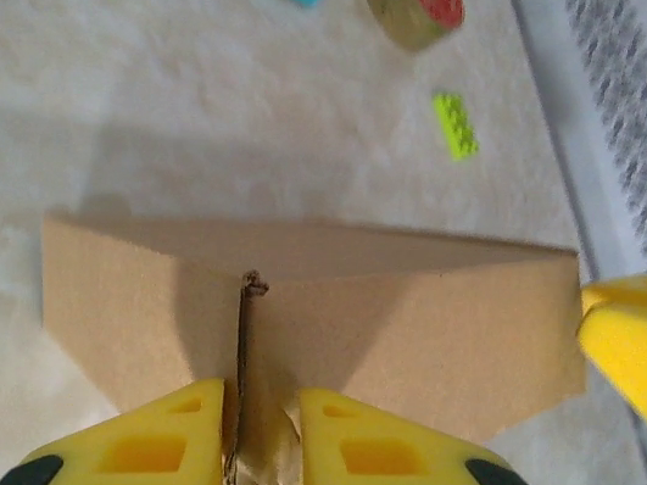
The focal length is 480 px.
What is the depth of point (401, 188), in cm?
39.2
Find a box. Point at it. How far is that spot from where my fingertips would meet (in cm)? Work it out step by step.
Where the fingertips would meet: pixel (264, 409), depth ≈ 9.4 cm
Box: pixel (447, 333), depth ≈ 12.3 cm
Ahead = object depth - fingertip depth = 12.3 - 9.4 = 2.9 cm
Right of the fingertips ≈ 4.8 cm
Down from the fingertips ≈ -0.9 cm
Total distance = sqrt(ahead^2 + right^2 + down^2) = sqrt(2.9^2 + 4.8^2 + (-0.9)^2) = 5.7 cm
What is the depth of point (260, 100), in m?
0.32
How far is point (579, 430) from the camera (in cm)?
46.1
